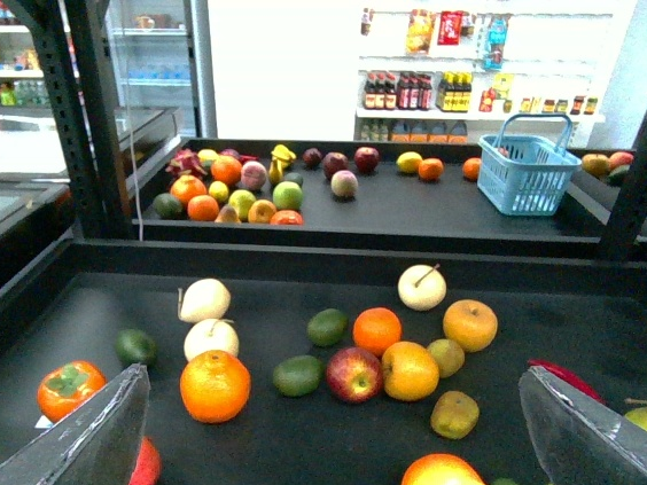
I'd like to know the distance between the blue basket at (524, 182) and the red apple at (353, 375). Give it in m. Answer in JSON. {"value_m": 1.03}
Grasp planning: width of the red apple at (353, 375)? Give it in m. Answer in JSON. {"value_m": 0.08}
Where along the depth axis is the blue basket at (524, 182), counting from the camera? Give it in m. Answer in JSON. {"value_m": 1.37}
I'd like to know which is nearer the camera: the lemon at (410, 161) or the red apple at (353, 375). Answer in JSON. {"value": "red apple"}
